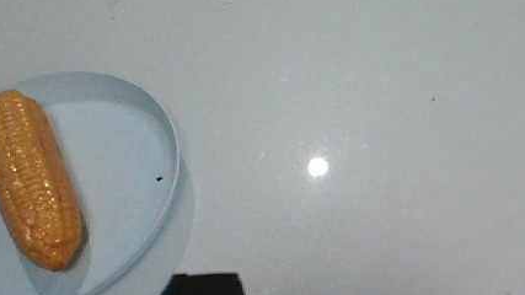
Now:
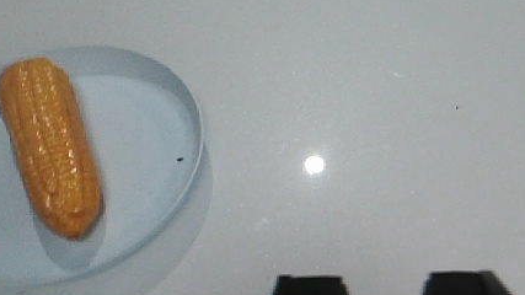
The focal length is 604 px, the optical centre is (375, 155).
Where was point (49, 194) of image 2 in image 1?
[29, 227]
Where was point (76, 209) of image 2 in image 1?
[58, 240]
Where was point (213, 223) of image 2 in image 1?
[198, 240]
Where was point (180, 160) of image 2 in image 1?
[159, 179]
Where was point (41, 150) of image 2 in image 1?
[17, 183]
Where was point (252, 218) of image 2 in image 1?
[237, 231]
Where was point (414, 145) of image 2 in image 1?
[396, 142]
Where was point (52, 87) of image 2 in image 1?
[23, 119]
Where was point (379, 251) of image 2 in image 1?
[368, 253]
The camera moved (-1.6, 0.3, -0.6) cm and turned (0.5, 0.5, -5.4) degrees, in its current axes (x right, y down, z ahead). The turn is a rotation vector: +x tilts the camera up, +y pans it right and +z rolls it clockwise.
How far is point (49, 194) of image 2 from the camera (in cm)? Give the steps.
Same point in image 1: (29, 227)
Lens distortion: small
Corrected for the turn = (29, 227) rotated by (-0.5, -0.5, 5.4) degrees = (16, 199)
Parallax in x = 16 - 49 = -33 px
Pixels from centre = 16 - 375 = -359 px
Depth = (focal length · move right - pixels from centre · move ahead) / parallax = (604 · (-1.6) - (-359) · (-0.6)) / (-33) = (-966.4 - 215.4) / (-33) = -1181.8 / (-33) = 35.8 cm
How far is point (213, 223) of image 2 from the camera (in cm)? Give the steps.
Same point in image 1: (198, 240)
Lens distortion: small
Corrected for the turn = (198, 240) rotated by (-0.5, -0.5, 5.4) degrees = (185, 228)
Parallax in x = 185 - 213 = -28 px
Pixels from centre = 185 - 375 = -190 px
Depth = (focal length · move right - pixels from centre · move ahead) / parallax = (604 · (-1.6) - (-190) · (-0.6)) / (-28) = (-966.4 - 114) / (-28) = -1080.4 / (-28) = 38.6 cm
